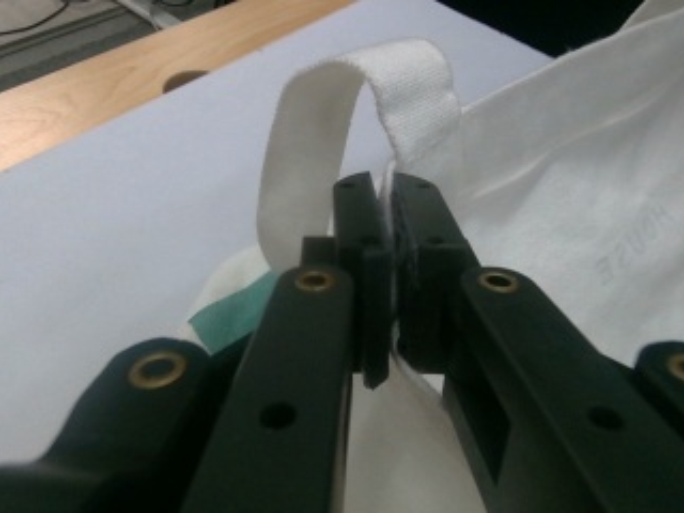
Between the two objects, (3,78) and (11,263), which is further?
(3,78)

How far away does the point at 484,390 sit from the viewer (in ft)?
0.255

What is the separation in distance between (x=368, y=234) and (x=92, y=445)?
5.8cm

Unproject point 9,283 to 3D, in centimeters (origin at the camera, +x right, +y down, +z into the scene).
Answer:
(-15.8, 1.3, 22.2)

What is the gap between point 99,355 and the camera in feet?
0.677

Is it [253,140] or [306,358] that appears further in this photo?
[253,140]

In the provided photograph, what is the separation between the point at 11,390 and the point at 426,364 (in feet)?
0.617

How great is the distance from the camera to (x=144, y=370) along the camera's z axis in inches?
2.50

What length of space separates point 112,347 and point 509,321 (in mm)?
194

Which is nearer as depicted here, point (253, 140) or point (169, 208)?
point (169, 208)

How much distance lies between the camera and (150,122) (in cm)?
30.2

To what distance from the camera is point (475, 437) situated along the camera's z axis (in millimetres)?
75

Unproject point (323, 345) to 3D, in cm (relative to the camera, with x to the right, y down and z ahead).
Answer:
(-0.3, 1.2, 6.5)

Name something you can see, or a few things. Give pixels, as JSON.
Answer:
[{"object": "looped handle", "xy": [323, 118]}]

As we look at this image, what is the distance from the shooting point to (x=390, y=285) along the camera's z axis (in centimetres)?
8.8

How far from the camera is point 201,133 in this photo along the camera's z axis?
11.91 inches

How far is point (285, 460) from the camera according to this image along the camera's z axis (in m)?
0.048
